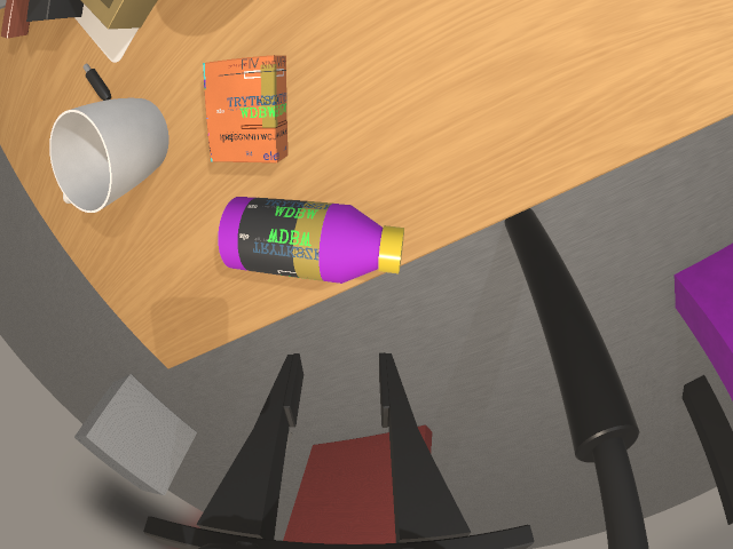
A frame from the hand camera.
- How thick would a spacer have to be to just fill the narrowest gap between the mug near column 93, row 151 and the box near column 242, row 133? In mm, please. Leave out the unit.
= 49
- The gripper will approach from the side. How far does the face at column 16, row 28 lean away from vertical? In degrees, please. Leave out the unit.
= 0
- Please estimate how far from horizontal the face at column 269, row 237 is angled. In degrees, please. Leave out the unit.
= 27
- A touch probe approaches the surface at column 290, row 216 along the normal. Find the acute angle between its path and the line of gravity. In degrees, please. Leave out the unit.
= 61
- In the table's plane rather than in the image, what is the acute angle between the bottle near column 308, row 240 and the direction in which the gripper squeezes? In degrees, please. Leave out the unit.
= 3
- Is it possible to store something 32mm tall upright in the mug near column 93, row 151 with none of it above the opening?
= yep
